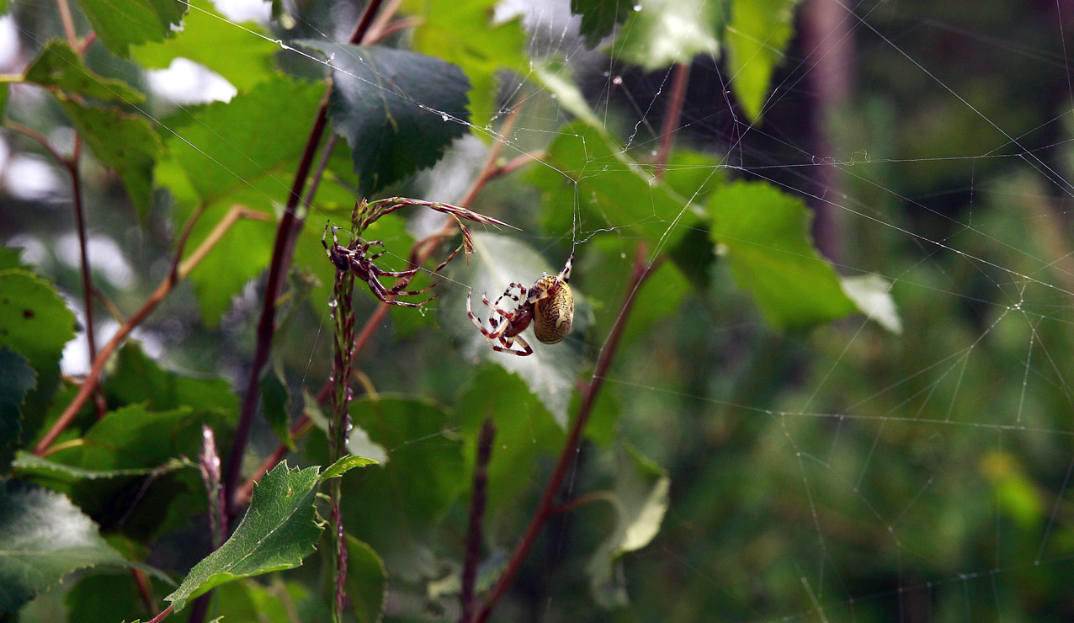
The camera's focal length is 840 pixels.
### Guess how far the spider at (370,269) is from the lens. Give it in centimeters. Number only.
15.0

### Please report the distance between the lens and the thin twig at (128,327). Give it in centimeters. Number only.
18.9

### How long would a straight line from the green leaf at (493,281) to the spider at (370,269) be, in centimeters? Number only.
5.8

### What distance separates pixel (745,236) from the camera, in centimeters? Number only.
23.7

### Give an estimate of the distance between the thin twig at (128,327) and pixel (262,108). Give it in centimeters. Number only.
5.8

